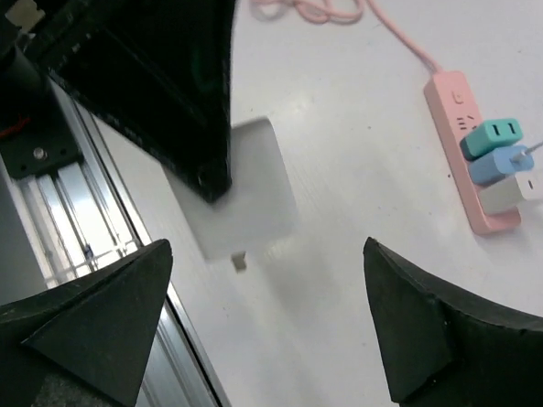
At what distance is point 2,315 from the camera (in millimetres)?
76

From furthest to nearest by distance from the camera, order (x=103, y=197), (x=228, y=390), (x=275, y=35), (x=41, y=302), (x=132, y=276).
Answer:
(x=275, y=35) > (x=103, y=197) > (x=228, y=390) > (x=132, y=276) > (x=41, y=302)

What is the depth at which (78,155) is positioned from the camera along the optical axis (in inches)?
14.92

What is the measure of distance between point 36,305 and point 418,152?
422mm

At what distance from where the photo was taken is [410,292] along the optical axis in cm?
9.5

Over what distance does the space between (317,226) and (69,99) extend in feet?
1.014

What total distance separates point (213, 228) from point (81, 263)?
245 mm

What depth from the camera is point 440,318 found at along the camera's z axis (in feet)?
0.253

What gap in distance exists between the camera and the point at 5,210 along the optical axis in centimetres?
36.1

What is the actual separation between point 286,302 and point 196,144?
24.8cm

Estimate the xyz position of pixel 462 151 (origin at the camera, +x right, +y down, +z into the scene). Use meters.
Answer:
(0.216, -0.059, 0.399)

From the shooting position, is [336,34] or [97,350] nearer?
[97,350]

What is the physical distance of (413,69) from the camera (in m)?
0.466

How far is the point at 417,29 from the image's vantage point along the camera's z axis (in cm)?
48.9

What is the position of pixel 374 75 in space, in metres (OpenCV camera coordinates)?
(0.132, -0.164, 0.457)

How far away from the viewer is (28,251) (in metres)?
0.350

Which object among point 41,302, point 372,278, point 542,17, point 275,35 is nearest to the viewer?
point 41,302

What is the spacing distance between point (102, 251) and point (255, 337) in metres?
0.173

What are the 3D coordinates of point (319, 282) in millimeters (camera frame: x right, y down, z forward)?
(49, 80, 366)

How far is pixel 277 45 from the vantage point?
1.507ft

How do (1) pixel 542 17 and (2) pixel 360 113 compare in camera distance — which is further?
(1) pixel 542 17

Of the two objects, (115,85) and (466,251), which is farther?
(466,251)

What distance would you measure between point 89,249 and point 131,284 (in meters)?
0.279
